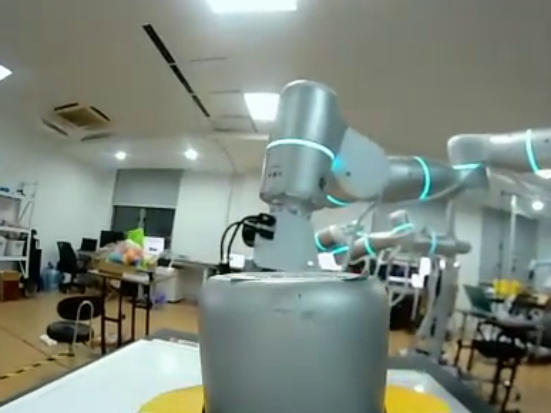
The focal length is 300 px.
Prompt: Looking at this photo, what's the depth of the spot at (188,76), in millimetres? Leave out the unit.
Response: 2722

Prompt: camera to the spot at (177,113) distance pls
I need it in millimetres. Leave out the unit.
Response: 3538

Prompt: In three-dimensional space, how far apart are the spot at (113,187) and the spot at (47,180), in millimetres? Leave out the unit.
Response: 1637

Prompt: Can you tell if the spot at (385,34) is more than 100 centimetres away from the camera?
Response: Yes

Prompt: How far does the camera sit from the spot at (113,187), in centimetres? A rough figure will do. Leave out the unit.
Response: 559

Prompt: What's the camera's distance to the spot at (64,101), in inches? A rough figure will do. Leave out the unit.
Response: 117

